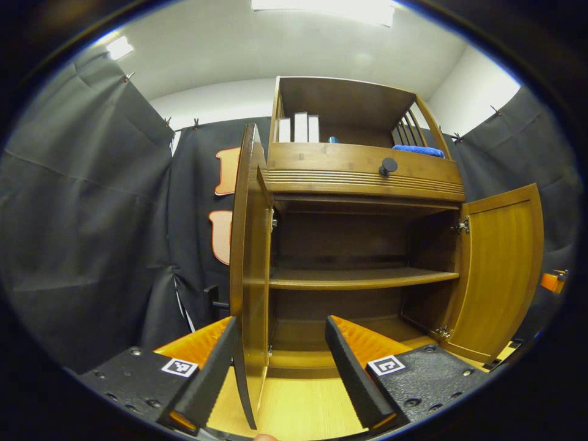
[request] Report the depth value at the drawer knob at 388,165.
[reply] Approximately 0.395m
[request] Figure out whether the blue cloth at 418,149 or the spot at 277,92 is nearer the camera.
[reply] The blue cloth at 418,149
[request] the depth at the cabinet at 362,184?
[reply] Approximately 0.425m
